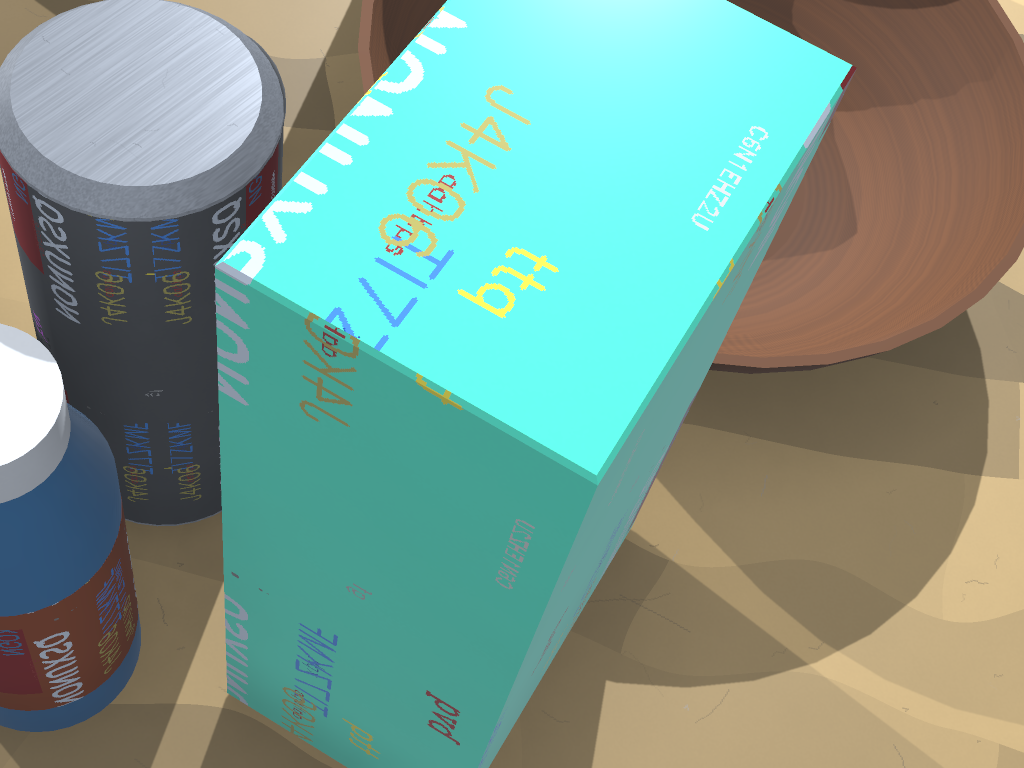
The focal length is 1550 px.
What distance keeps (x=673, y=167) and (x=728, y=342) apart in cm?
18.7

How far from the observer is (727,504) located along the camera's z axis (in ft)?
1.349

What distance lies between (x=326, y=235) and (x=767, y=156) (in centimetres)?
7.1

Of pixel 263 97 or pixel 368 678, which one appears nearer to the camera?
pixel 263 97

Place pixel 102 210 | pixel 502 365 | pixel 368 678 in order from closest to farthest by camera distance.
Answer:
1. pixel 502 365
2. pixel 102 210
3. pixel 368 678

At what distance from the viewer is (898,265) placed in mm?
439

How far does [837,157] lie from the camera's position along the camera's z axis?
18.63 inches

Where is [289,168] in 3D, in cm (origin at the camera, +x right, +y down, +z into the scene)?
(-6.4, -6.2, 44.7)

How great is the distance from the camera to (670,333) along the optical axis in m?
0.221

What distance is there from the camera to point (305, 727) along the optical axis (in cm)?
35.3

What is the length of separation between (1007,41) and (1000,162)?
0.126 ft

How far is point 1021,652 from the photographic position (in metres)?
0.402

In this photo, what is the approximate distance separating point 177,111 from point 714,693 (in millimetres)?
196

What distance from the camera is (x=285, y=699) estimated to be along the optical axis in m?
0.345

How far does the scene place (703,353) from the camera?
0.280 m

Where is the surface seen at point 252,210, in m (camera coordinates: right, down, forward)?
(-0.049, -0.033, 0.291)

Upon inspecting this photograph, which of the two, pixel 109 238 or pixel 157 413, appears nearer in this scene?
pixel 109 238
